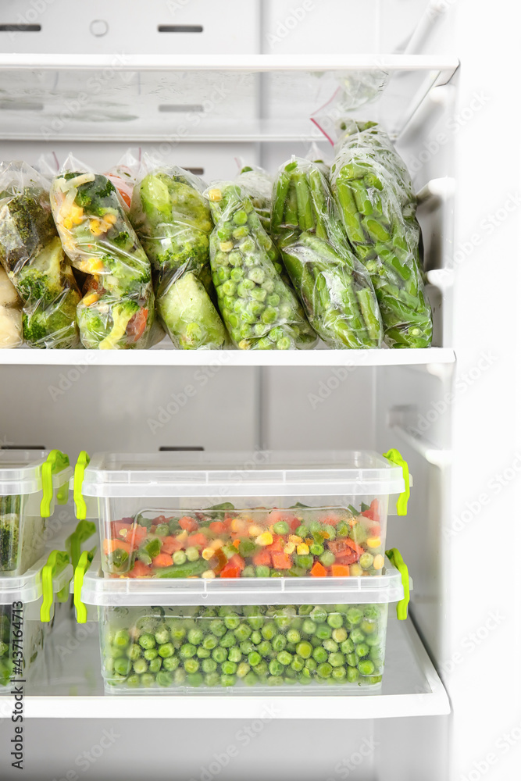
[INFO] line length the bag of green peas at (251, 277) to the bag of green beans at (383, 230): 10.8 cm
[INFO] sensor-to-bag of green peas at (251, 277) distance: 61.6 cm
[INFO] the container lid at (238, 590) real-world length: 25.1 cm
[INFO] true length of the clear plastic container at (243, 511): 24.7 cm
